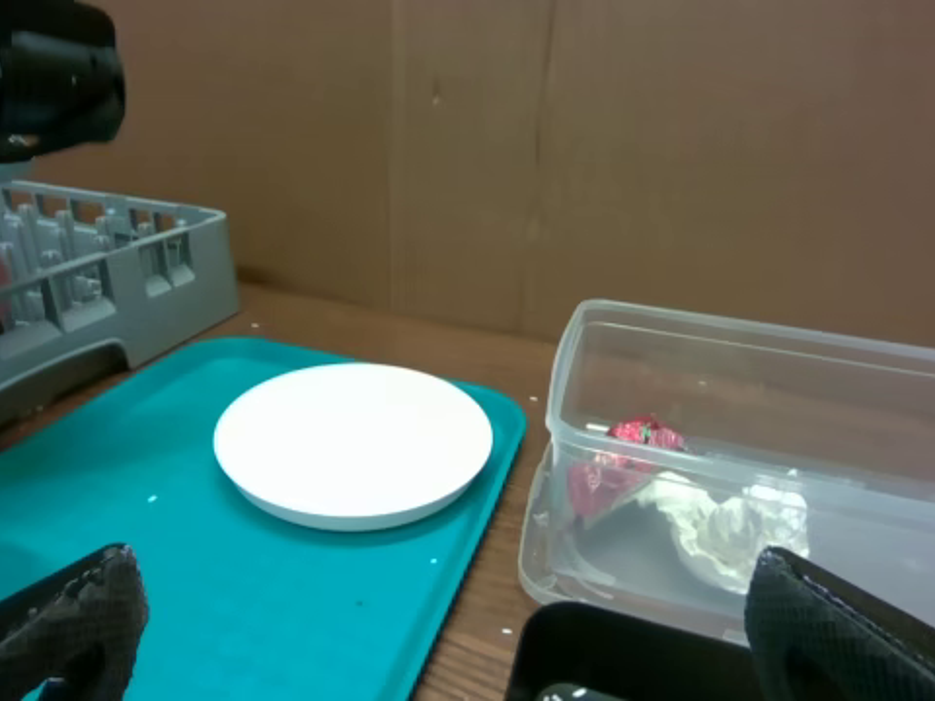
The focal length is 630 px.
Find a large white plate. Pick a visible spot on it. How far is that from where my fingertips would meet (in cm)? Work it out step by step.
Where the fingertips would meet: pixel (441, 580), depth ≈ 9.5 cm
Large white plate: pixel (355, 439), depth ≈ 44.7 cm
Ahead = object depth − fingertip depth = 44.7 − 9.5 = 35.2 cm
Right of the fingertips ≈ -6.1 cm
Down from the fingertips ≈ 2.9 cm
Total distance = √(ahead² + right² + down²) = √(35.2² + (-6.1)² + 2.9²) = 35.8 cm
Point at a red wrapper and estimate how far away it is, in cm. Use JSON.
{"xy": [606, 478], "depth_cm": 30.3}
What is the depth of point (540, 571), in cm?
34.3
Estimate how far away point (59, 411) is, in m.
0.475
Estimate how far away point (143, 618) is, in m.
0.097
